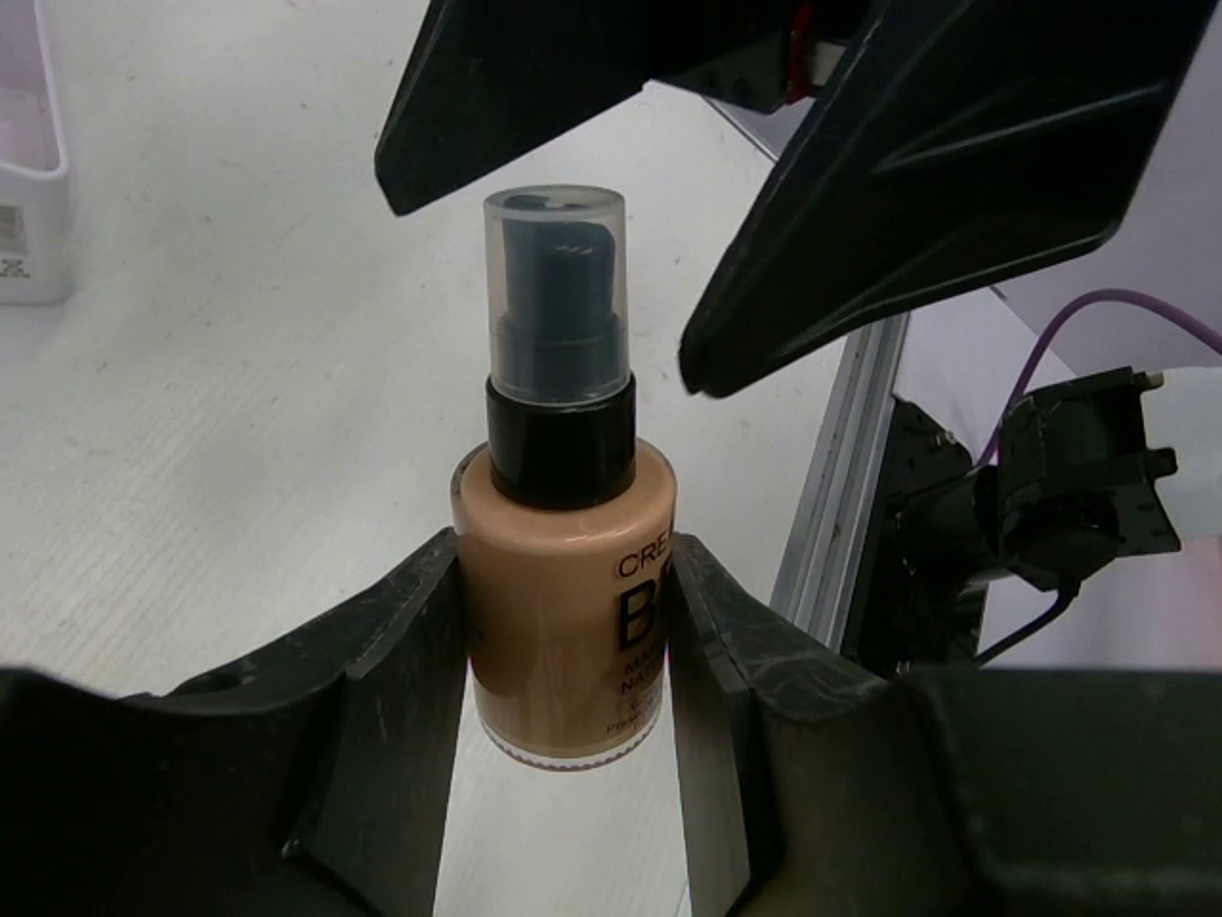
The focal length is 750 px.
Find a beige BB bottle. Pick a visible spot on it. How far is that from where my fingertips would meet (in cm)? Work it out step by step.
Where the fingertips would meet: pixel (569, 550), depth ≈ 14.9 cm
Beige BB bottle: pixel (566, 501), depth ≈ 11.1 cm
Ahead = object depth − fingertip depth = 11.1 − 14.9 = -3.8 cm
Right of the fingertips ≈ 0.1 cm
Down from the fingertips ≈ -1.2 cm
Distance = √(ahead² + right² + down²) = √((-3.8)² + 0.1² + (-1.2)²) = 4.0 cm
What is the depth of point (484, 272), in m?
0.366
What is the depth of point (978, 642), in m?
0.447
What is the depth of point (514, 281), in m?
0.099
